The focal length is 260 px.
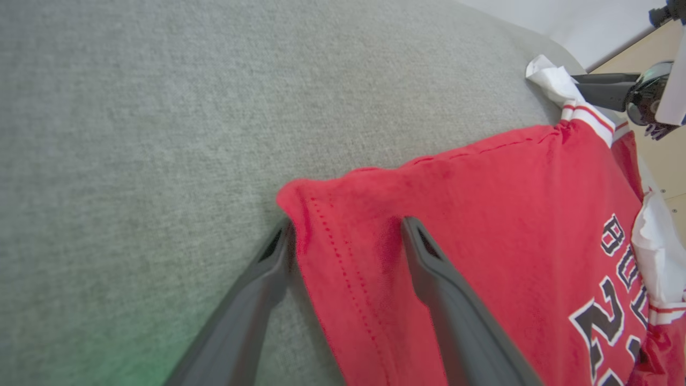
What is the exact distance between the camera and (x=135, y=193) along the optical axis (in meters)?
0.076

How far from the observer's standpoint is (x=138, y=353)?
0.209 ft

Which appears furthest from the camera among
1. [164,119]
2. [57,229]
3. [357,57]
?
[357,57]

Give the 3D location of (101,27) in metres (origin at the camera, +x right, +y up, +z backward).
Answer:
(-0.086, 0.057, -0.091)

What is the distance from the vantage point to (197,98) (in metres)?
0.093

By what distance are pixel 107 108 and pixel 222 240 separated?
0.056 metres

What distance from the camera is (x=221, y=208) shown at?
0.272 feet

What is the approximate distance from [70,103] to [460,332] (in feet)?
0.419

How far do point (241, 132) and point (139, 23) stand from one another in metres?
0.059

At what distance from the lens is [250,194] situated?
0.290 feet

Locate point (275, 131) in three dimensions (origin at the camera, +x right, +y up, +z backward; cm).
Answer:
(-2.5, 2.1, -10.1)

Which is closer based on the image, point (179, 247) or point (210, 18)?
point (179, 247)

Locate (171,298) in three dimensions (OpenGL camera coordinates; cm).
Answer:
(-4.6, -3.1, -7.0)

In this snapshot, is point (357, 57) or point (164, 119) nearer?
point (164, 119)

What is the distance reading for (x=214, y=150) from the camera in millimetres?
89

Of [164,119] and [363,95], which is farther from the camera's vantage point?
[363,95]

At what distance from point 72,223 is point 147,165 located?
0.024 metres

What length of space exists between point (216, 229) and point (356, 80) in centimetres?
9.3

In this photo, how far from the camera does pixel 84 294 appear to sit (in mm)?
64

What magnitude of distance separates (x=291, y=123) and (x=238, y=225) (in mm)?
46

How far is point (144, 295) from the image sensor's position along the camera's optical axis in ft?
0.224

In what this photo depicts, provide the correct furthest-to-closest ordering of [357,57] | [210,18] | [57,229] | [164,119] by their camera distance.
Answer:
[357,57]
[210,18]
[164,119]
[57,229]

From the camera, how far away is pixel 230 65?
4.06 inches
